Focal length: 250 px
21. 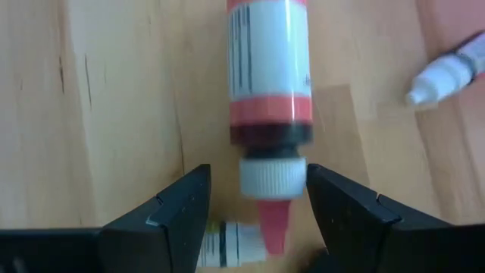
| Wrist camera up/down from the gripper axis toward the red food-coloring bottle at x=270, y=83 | Up |
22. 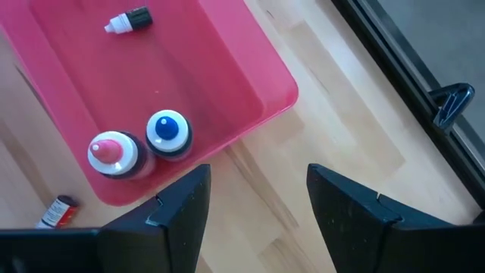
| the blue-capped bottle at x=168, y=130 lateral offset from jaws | Left by 0.057 m |
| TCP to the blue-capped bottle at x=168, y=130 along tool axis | 0.054 m |
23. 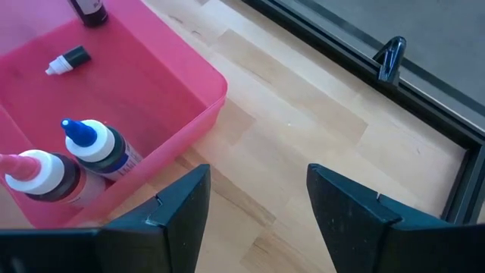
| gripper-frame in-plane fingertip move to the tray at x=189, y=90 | Left by 0.073 m, then up by 0.001 m |
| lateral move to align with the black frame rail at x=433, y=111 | Right by 0.227 m |
